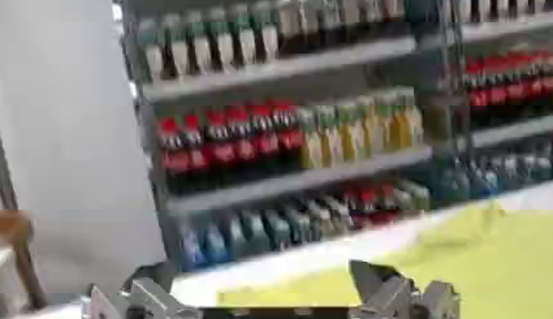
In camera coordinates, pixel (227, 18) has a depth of 1.325 metres.
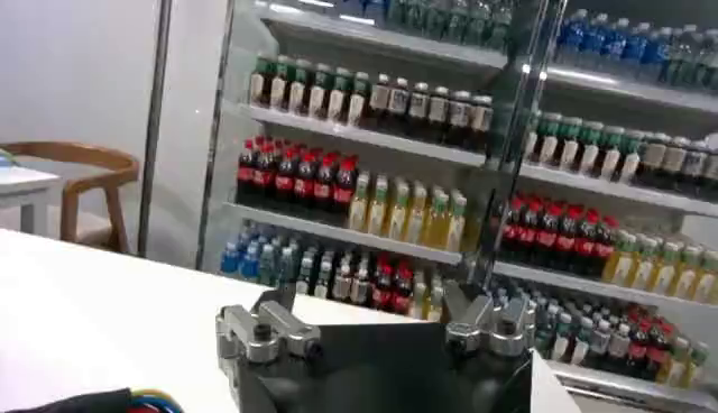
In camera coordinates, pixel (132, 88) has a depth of 1.897 metres.
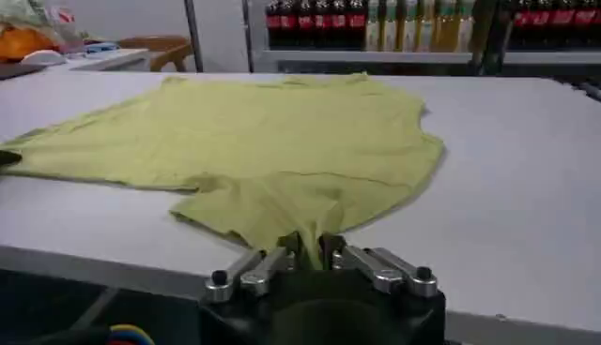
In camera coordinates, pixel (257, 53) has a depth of 1.366 metres.
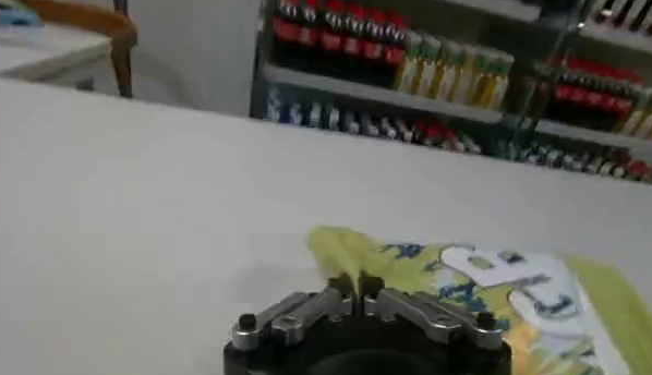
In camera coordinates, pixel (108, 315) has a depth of 0.212 metres.
